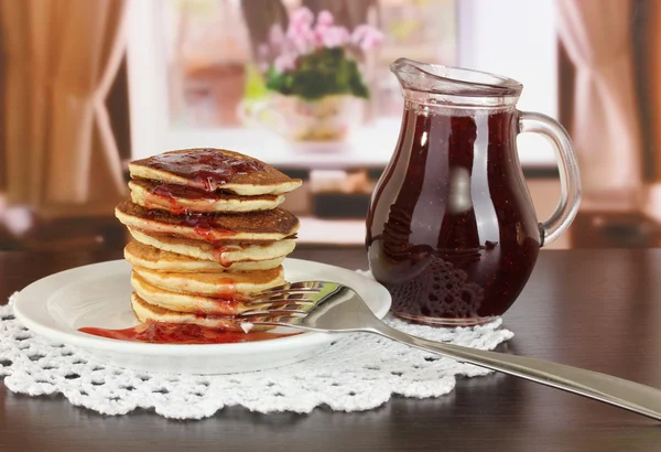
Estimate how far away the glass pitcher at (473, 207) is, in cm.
86.6
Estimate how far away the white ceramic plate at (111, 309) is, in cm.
82.8
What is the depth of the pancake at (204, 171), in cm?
85.0
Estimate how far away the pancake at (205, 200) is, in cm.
83.8
